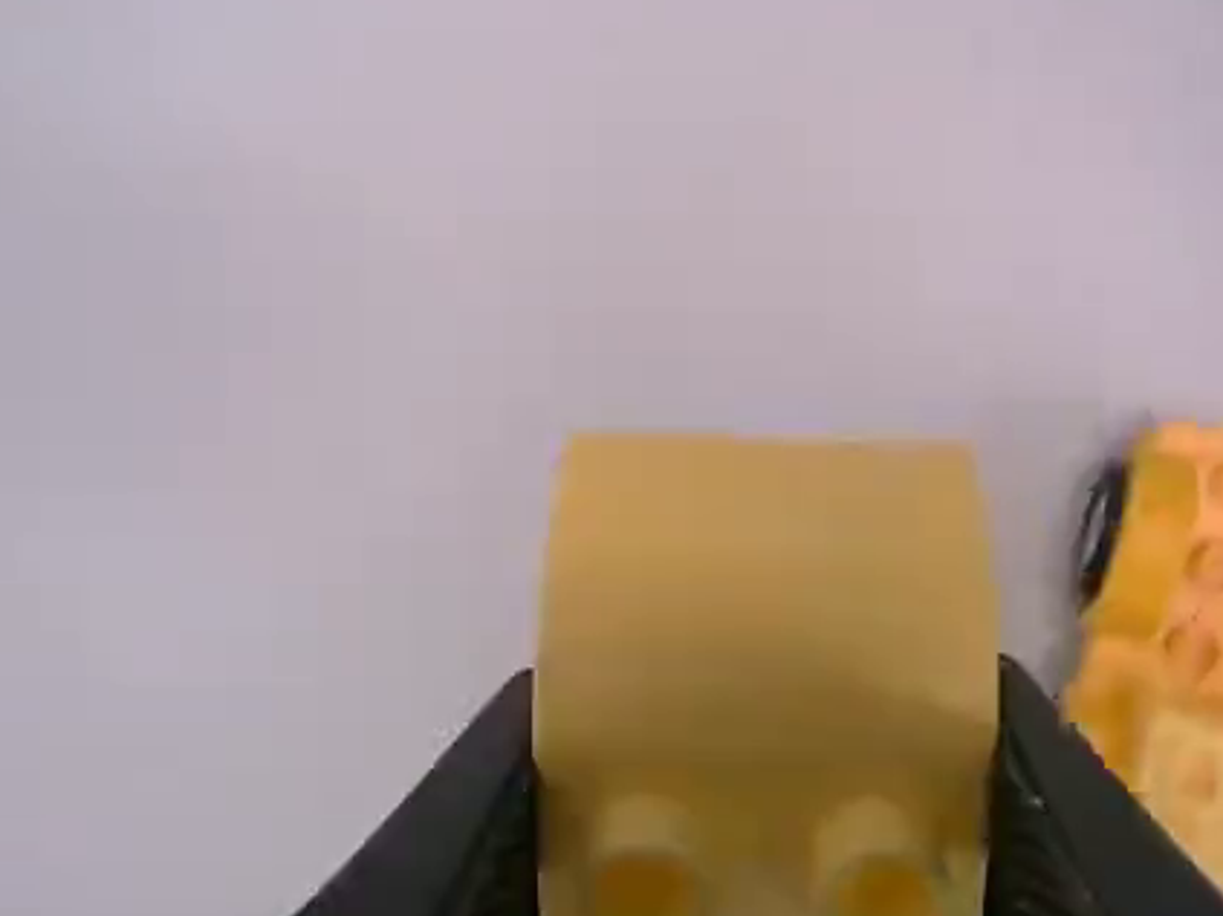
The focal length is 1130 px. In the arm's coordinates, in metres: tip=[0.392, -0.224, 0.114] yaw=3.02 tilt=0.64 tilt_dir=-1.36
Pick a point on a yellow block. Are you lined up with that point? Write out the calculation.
Yellow block: pixel (764, 611)
Where the gripper would land if lowered straight down: (764, 726)
Gap right in the image ≈ 0.004 m
Gap up in the image ≈ 0.012 m
Image right, in the arm's axes = (cos(yaw), sin(yaw)) = (cos(3.02), sin(3.02)) = (-0.993, 0.121)
Image up, in the arm's axes = (-sin(yaw), cos(yaw)) = (-0.121, -0.993)
Move = gap right * image right + gap up * image up = 0.004 * (-0.993, 0.121) + 0.012 * (-0.121, -0.993) = (-0.005, -0.011) m
New position = tip + move = (0.392, -0.224) + (-0.005, -0.011) = (0.387, -0.235) m
Distance to move = sqrt((-0.005)^2 + (-0.011)^2) = 0.012 m
Lined up (within 0.02 m)? 0.012 < 0.02, so yes
